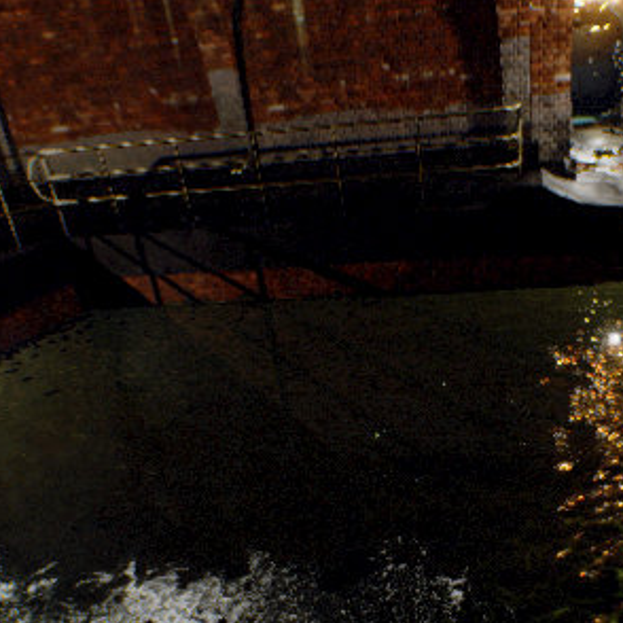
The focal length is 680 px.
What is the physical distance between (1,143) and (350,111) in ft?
22.1

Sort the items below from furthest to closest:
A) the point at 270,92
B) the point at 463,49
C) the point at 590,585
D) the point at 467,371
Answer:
the point at 270,92
the point at 463,49
the point at 467,371
the point at 590,585

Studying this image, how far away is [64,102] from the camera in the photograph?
14.5 metres

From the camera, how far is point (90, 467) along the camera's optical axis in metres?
12.3

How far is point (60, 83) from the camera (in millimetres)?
14400

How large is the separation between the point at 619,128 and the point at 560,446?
1787 centimetres

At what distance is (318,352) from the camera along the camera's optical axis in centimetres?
1195

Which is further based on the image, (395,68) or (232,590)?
(395,68)

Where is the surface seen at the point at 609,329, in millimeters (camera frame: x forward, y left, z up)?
(10324, -4741, -283)

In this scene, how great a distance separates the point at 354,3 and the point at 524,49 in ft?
9.46

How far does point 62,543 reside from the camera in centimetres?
1122

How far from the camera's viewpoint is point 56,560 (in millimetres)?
10919

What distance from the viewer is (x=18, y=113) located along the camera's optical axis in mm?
14837

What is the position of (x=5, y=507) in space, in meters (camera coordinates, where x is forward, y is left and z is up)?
(10.45, 4.39, -2.96)

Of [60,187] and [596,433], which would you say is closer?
[596,433]

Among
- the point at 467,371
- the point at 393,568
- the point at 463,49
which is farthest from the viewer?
the point at 463,49

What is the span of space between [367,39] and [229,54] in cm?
236

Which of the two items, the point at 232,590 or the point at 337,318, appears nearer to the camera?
the point at 232,590

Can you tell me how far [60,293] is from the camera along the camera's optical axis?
1229cm

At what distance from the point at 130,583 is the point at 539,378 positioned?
7440 mm

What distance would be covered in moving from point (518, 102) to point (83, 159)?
8.21m

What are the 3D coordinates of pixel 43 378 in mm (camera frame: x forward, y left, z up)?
(11605, 4106, -1199)

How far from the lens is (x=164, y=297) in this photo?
12503 millimetres
